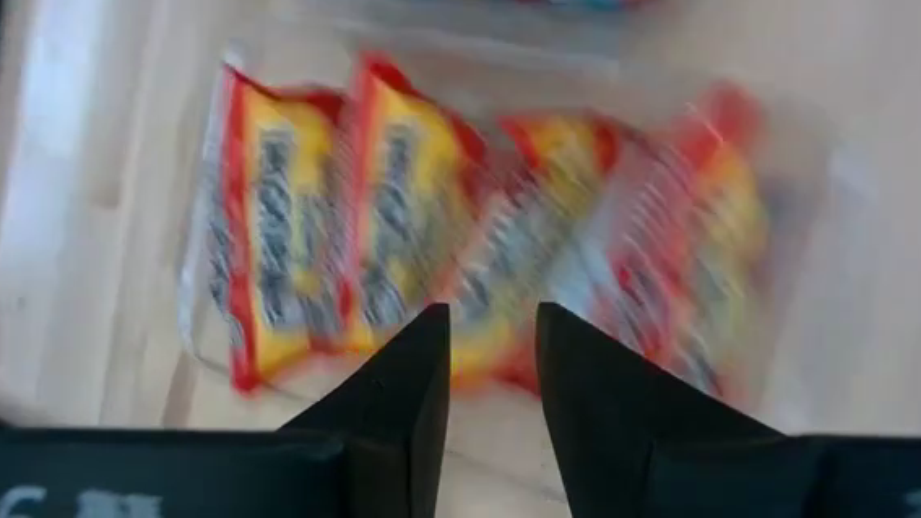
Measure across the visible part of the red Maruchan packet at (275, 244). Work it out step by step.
Real span: about 12.4 cm
Edge pixels: (274, 373), (278, 90)
Apparent span = sqrt((278 - 274)^2 + (373 - 90)^2) = 283 px
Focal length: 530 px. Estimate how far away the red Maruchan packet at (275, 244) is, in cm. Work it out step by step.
Depth = focal length * real span / apparent span = 530 * 12.4 / 283 = 23.2 cm
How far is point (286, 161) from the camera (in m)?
0.234
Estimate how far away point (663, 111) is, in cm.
26.8
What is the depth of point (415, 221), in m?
0.221
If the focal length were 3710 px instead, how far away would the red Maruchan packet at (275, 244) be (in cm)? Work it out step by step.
Depth = focal length * real span / apparent span = 3710 * 12.4 / 283 = 162.6 cm
